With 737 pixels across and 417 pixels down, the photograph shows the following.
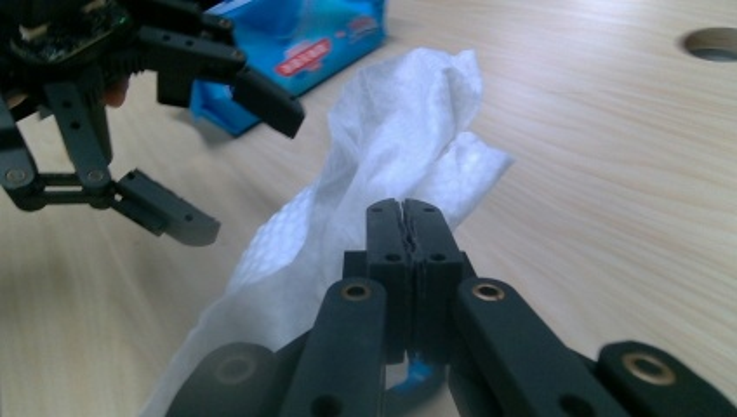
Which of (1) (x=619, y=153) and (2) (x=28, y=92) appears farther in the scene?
(1) (x=619, y=153)

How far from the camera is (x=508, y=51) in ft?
1.098

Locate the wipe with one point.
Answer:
[391,164]

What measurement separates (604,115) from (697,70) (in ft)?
0.259

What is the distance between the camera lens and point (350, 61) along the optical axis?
1.234 ft

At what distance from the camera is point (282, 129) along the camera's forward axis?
21.0 cm

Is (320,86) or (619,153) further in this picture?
(320,86)

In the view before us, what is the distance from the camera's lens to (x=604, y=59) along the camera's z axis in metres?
0.297

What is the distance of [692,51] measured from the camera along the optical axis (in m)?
0.289

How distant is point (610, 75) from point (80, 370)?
1.336 feet

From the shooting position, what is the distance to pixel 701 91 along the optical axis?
0.830 ft

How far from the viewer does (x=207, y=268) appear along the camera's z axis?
0.815 feet

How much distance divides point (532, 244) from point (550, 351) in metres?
0.174

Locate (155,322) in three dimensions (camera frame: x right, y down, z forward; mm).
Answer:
(-130, 70, 230)

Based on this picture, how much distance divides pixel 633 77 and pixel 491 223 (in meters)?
0.171

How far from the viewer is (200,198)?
0.297 m

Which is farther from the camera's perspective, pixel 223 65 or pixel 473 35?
pixel 473 35

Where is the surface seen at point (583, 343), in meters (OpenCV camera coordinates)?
(0.098, 0.062, 0.171)
